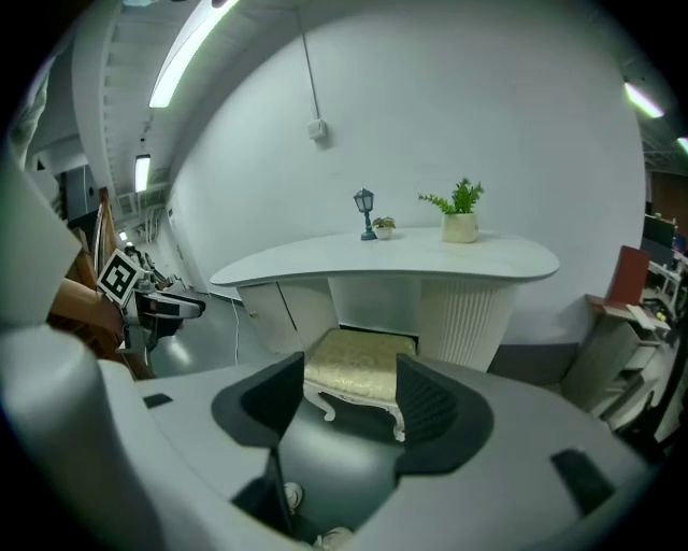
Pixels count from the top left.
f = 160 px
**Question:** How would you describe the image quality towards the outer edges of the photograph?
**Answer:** Distorted, with dark vignetted corners

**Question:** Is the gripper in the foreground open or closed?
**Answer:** It is open.

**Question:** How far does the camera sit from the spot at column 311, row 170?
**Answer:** 85.2 centimeters

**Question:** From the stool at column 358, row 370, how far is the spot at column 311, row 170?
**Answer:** 102.8 centimeters

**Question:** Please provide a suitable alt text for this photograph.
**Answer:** A wide-angle view from a gripper facing a white curved desk with potted plants on top and a cushioned stool beneath it.

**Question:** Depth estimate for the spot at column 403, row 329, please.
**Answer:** 103.6 centimeters

